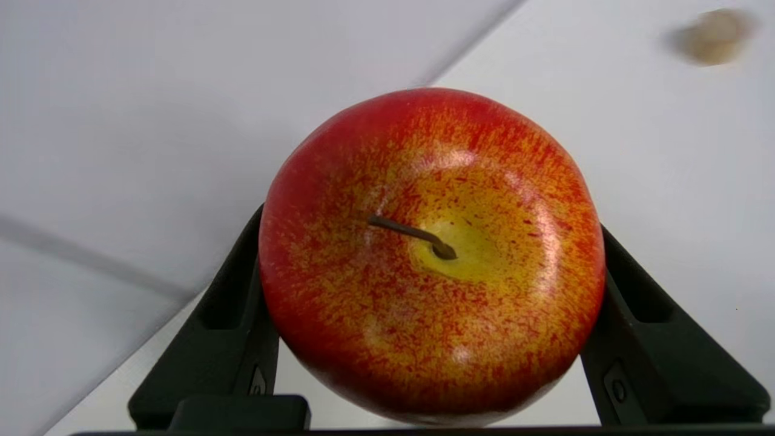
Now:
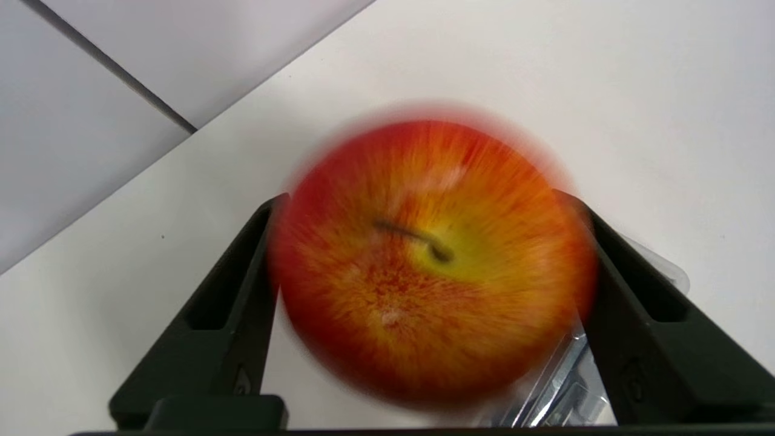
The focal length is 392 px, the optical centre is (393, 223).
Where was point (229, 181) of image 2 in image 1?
hidden
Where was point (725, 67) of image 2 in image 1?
hidden
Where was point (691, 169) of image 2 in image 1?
hidden
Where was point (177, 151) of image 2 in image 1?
[178, 316]
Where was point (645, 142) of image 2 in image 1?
hidden
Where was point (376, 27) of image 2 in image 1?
hidden
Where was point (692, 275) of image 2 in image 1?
hidden
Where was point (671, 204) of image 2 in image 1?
hidden
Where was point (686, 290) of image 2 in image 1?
hidden
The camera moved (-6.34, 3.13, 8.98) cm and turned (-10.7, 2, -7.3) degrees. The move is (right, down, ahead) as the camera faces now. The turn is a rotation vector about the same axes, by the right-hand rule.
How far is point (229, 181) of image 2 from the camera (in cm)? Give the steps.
Same point in image 1: hidden, so can't triangulate
Depth by eye ≈ 19.1 cm
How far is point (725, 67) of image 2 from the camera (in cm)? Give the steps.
Same point in image 1: hidden, so can't triangulate
Depth by eye ≈ 17.6 cm
